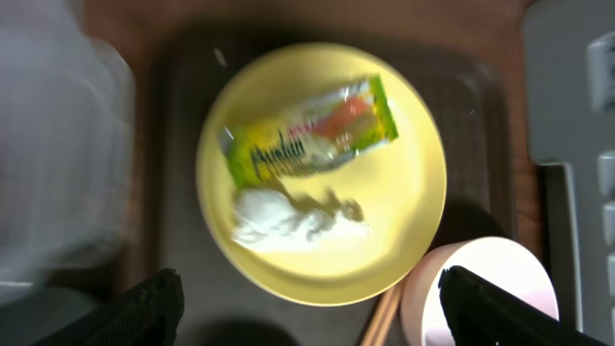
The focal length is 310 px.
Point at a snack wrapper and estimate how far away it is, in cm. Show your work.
Position in the image: (304, 139)
Edge pixels: (228, 166), (389, 108)
Size in pixels = sqrt((389 - 228)^2 + (166 - 108)^2) = 171 px
Physical size: about 12.9 cm
Distance from the camera = focal length * physical size / size in pixels = 310 * 12.9 / 171 = 23.4 cm
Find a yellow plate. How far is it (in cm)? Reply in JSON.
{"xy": [391, 179], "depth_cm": 25.3}
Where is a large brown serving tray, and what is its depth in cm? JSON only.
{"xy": [455, 85], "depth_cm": 28.6}
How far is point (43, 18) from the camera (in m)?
0.200
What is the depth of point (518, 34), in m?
0.316
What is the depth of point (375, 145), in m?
0.239
